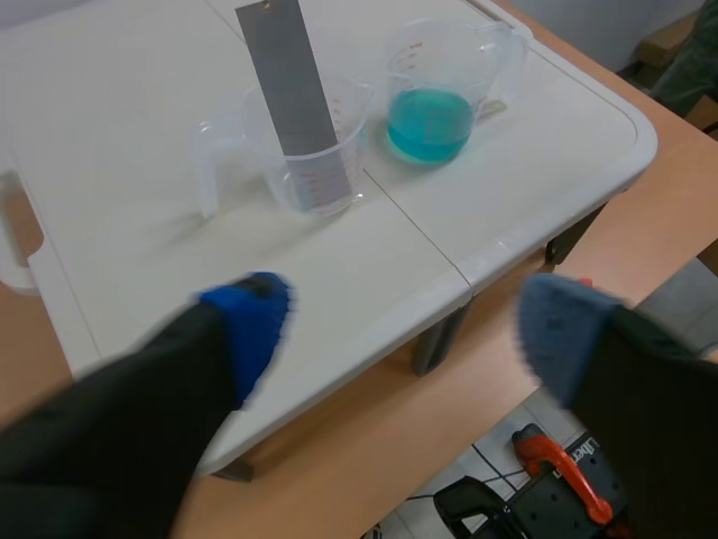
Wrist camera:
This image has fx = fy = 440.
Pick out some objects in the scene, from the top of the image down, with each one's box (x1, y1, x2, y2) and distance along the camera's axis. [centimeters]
- gray metal strip: [236, 0, 338, 156], 31.4 cm
- cardboard box: [636, 11, 698, 68], 214.4 cm
- clear plastic measuring cup: [385, 19, 527, 163], 41.1 cm
- clear plastic measuring cup: [193, 72, 375, 218], 34.4 cm
- blue liquid: [388, 89, 473, 163], 37.1 cm

